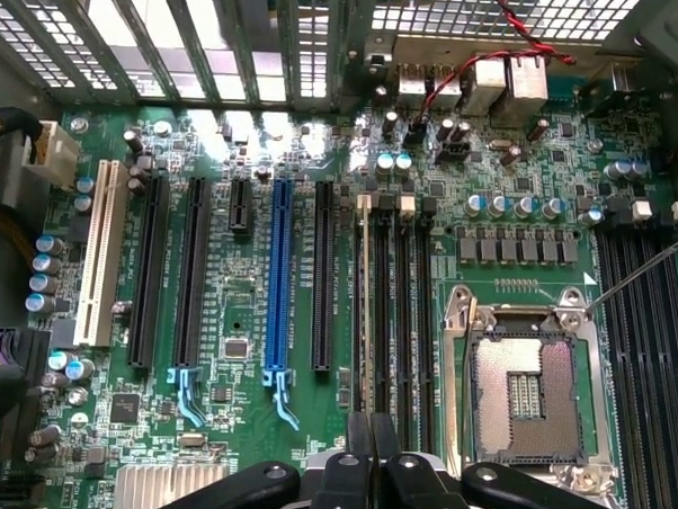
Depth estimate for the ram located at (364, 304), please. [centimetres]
That's 21.0 cm.
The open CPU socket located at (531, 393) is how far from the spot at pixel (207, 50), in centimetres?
They're about 21.7 cm apart.
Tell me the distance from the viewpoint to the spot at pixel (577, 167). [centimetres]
Estimated at 23.6 cm.
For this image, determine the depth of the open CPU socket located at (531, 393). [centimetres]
The depth is 20.6 cm.
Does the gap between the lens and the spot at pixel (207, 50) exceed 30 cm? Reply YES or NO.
NO
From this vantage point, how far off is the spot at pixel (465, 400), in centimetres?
Around 18.9 cm.
